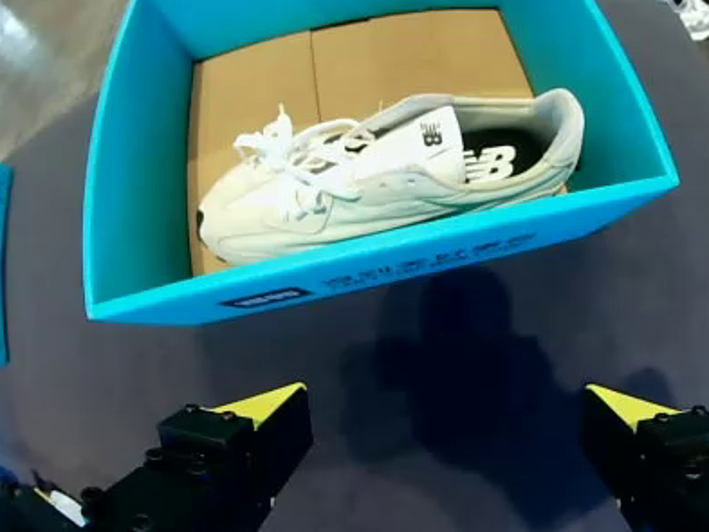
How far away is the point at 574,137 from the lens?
18.8cm

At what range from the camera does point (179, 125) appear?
13.48 inches

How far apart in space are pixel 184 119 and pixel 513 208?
34.1cm

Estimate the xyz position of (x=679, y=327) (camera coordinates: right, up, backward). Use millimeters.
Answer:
(308, -65, -265)

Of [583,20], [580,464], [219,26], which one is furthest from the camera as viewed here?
[219,26]

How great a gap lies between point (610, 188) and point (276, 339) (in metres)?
0.275

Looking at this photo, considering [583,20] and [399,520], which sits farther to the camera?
[399,520]

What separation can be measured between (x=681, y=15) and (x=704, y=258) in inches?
34.27

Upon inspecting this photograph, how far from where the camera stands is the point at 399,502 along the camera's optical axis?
0.934 feet

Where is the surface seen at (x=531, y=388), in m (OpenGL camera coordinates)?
(0.144, -0.106, -0.282)

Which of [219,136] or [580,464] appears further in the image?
[219,136]

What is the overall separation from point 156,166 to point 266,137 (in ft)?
0.429

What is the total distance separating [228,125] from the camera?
1.150 feet

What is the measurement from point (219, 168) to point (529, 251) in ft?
0.975

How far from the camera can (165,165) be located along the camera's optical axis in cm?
31.1

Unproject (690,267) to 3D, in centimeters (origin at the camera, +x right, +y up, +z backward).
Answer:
(33.1, -0.5, -27.1)

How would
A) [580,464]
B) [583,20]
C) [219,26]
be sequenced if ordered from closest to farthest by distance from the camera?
[583,20], [580,464], [219,26]

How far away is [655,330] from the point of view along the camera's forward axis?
0.269 metres

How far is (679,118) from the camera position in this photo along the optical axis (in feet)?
0.964

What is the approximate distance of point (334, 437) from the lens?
0.301 meters

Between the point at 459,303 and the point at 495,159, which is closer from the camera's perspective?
the point at 495,159

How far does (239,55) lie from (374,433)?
40.2 centimetres

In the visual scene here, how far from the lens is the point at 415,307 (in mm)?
307
